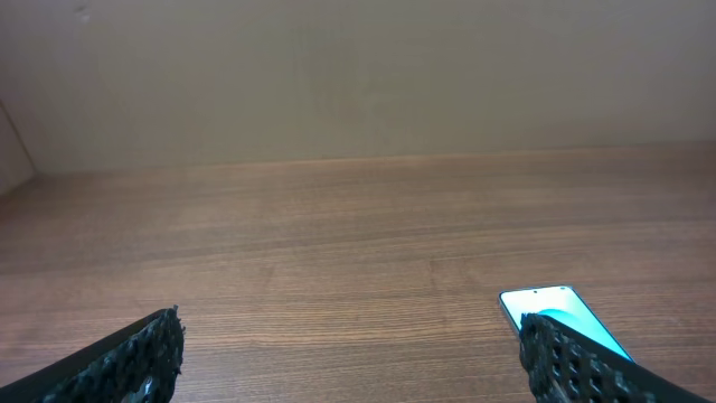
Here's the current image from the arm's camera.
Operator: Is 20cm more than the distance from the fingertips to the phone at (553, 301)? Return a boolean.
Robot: false
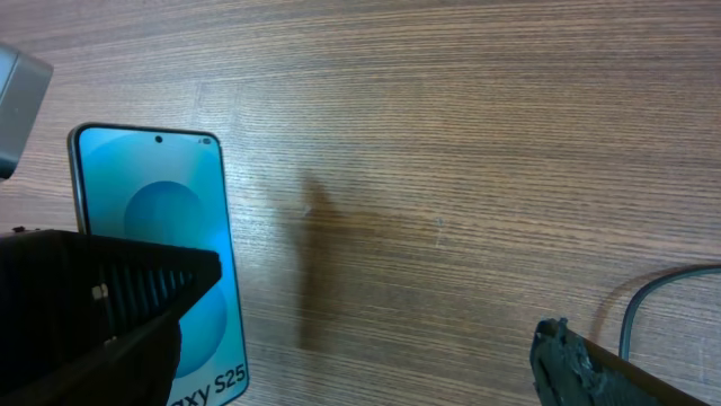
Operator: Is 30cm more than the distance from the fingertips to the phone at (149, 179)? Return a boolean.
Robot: true
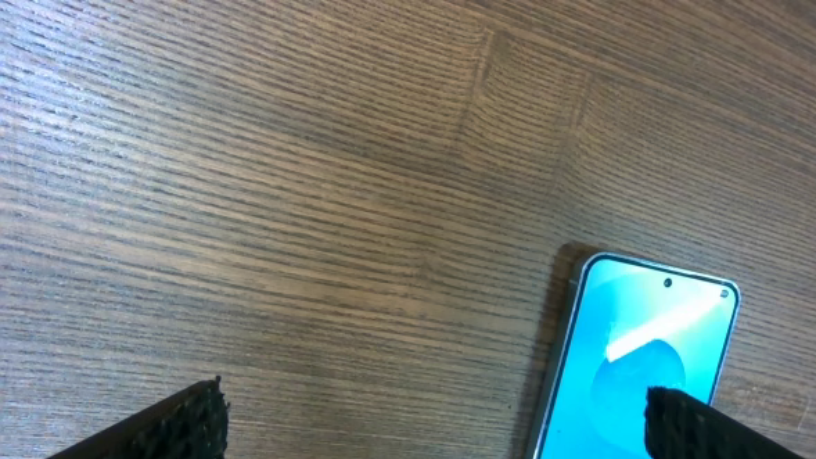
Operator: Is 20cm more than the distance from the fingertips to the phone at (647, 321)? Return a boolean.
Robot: true
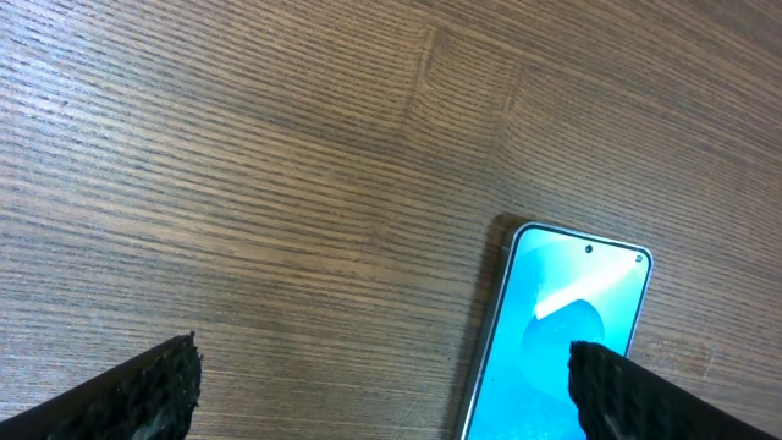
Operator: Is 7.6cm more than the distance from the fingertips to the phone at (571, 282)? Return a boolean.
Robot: false
